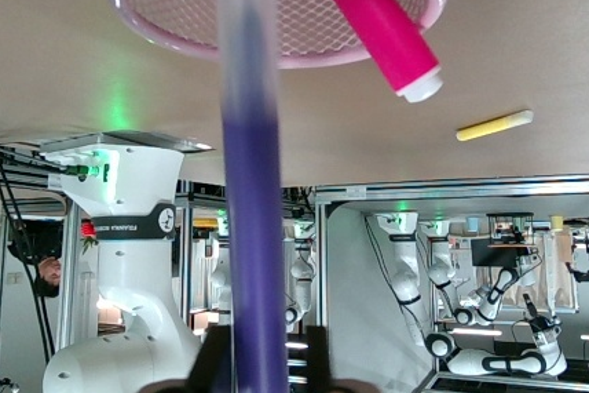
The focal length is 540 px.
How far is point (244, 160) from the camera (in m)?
0.14
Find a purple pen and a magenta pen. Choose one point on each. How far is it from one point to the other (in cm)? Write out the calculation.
Purple pen: pixel (255, 232), depth ~ 13.9 cm
Magenta pen: pixel (357, 0), depth ~ 15.5 cm
Offset across the image ~ 7.1 cm
Depth offset = 15.5 - 13.9 = 1.6 cm
Straight-line distance = sqrt(offset across the image**2 + depth offset**2) = sqrt(7.1**2 + 1.6**2) = 7.3 cm
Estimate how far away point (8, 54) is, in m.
0.45
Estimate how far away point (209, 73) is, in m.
0.51
